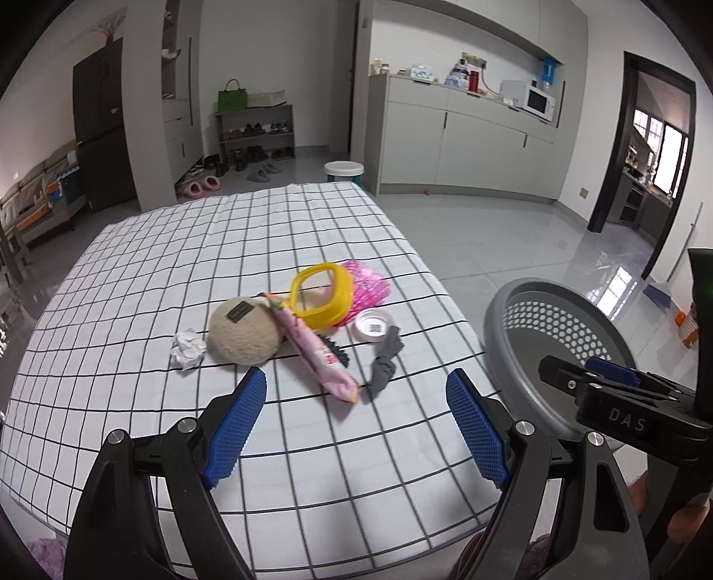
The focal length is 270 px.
Please identify which of point (547, 101) and point (326, 89) is nearest the camera.
=> Point (547, 101)
Quick one: depth of point (337, 67)? Say it as you would aloud.
=> Seven feet
Distance from point (485, 209) to point (198, 160)? Say it as you would aloud.
=> Nine feet
Does the camera see point (198, 160) from a shorter distance than point (485, 209)?
=> No
Taking 2 feet as the threshold, is point (283, 264) beyond it from the camera?
=> No
Can you tell if point (335, 214) is more than 2.9 feet away from the camera?
=> No
How far is point (326, 89) to point (337, 67)? Say it as you would aloud.
=> One foot
Give me the direct distance from point (283, 264) to point (547, 101). Say it as you would aloud.
=> Nine feet
